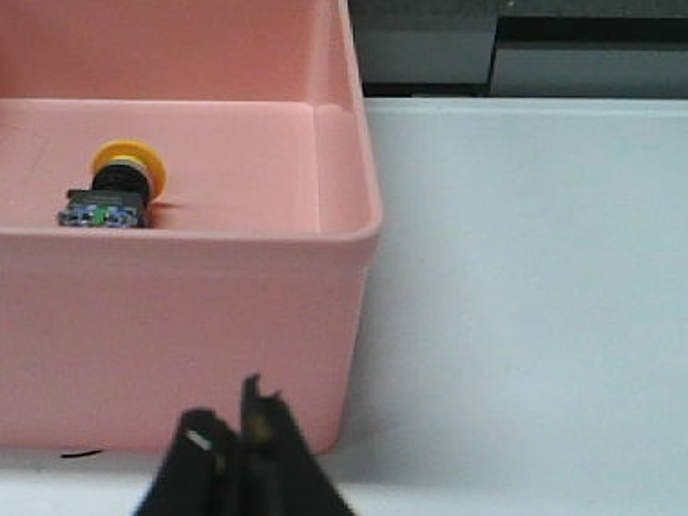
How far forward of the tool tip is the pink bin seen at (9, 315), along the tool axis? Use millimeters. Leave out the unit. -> 160
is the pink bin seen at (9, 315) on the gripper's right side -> nope
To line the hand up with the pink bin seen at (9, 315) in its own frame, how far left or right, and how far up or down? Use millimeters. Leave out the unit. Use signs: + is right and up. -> (-72, -55)
